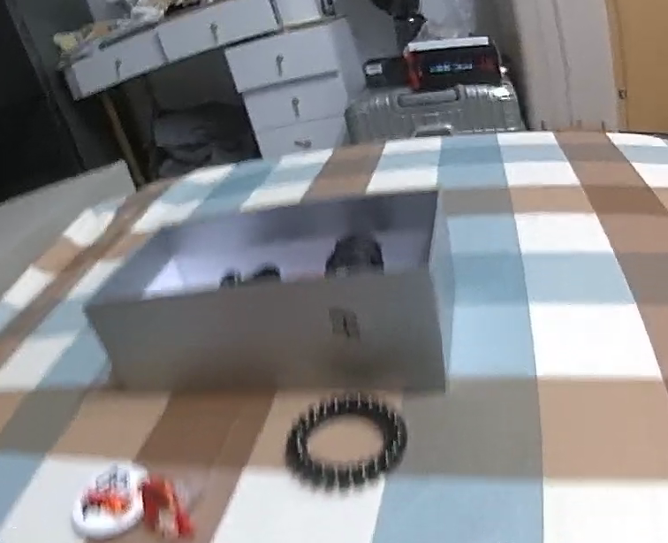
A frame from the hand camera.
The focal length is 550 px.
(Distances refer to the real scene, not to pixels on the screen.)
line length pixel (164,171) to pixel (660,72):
6.5 ft
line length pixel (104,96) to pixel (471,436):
6.9 ft
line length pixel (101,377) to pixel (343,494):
0.6 ft
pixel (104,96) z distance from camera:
6.3 ft
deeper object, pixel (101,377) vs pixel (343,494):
pixel (101,377)
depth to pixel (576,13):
4.5 ft
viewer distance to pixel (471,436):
0.7 ft
